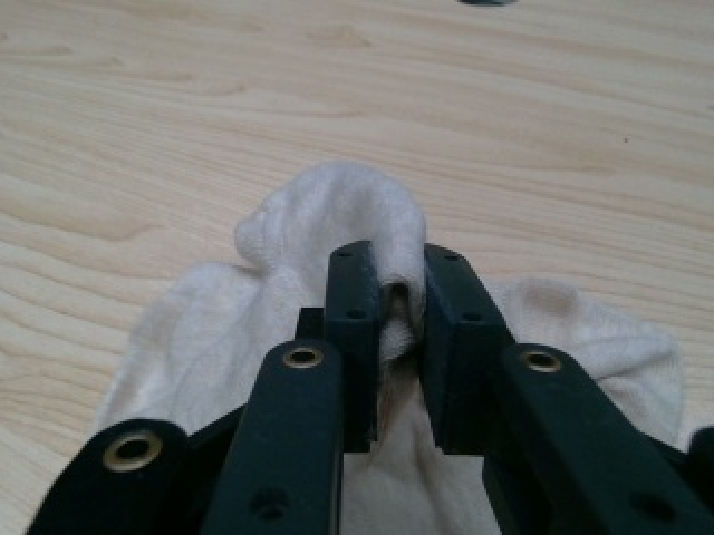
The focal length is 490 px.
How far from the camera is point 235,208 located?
19.8 cm

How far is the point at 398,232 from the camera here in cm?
10.2

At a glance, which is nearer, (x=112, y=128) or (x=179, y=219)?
(x=179, y=219)

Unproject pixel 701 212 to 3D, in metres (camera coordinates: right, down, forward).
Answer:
(0.138, -0.022, 0.194)

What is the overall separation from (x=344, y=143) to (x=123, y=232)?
10.2cm

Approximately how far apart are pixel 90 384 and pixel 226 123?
0.135m

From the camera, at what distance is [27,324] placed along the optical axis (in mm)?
167

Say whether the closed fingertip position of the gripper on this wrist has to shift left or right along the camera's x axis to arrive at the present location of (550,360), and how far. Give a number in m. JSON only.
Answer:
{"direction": "right", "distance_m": 0.021}

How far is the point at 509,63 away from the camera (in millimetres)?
260

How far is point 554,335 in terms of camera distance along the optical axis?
15.5 cm

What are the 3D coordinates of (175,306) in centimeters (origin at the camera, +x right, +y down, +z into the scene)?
(-6.3, 1.3, 16.6)

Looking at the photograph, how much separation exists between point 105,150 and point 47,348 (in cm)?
10.3

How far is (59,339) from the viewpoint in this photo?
0.533ft

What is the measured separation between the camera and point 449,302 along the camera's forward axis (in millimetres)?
82

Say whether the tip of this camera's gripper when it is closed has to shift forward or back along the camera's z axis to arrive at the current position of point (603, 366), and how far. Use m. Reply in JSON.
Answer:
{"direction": "forward", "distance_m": 0.032}

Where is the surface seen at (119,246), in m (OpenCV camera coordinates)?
(-0.093, -0.008, 0.187)

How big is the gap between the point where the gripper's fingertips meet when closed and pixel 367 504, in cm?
5.8

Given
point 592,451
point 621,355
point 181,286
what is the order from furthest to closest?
1. point 181,286
2. point 621,355
3. point 592,451

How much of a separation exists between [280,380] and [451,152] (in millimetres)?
174

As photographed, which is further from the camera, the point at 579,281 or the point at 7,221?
the point at 7,221

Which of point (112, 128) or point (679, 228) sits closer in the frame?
point (679, 228)

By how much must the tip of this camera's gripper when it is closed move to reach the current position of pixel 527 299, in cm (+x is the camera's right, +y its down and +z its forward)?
(4.8, 0.2, 4.8)

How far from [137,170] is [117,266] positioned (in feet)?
0.178

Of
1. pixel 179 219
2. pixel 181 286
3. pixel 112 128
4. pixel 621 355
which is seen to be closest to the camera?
pixel 621 355

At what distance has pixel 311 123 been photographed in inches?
9.09

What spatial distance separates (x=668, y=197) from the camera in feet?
0.654

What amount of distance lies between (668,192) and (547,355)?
170mm
